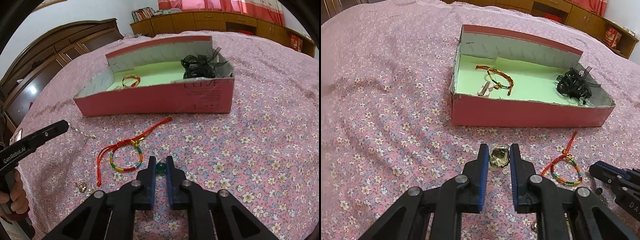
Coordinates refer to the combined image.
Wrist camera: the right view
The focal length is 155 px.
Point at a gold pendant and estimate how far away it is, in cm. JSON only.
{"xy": [499, 157], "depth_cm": 12.0}
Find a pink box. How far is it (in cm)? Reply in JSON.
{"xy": [526, 116], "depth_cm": 18.9}
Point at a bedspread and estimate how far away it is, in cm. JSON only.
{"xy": [387, 107], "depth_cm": 17.8}
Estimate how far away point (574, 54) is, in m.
0.30
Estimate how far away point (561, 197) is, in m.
0.07
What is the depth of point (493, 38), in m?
0.27
